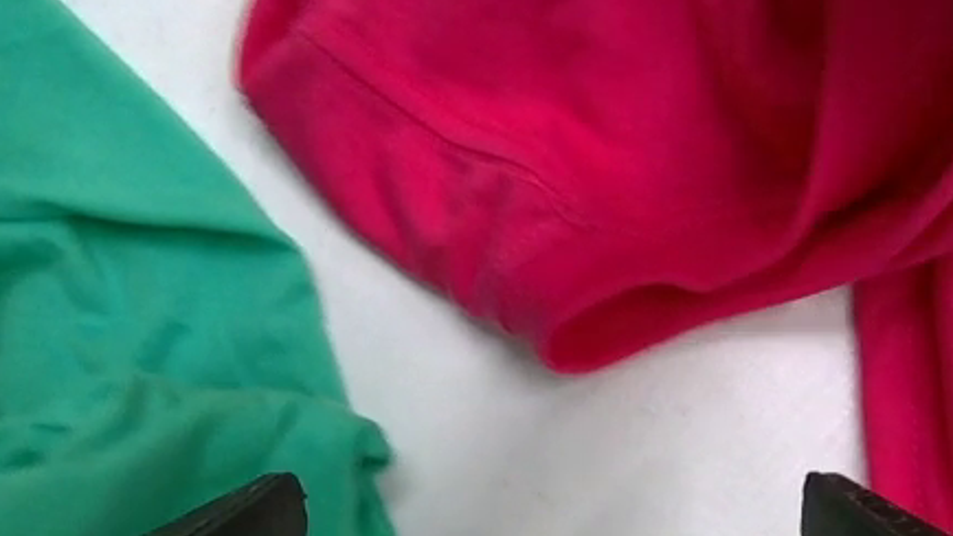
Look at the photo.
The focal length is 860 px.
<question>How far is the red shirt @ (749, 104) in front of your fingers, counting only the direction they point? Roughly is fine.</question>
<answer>It's 10 cm.</answer>
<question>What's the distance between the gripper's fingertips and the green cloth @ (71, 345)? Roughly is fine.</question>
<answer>I'd put it at 16 cm.</answer>
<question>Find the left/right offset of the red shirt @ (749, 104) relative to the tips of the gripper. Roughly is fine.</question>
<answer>My estimate is 5 cm to the right.</answer>
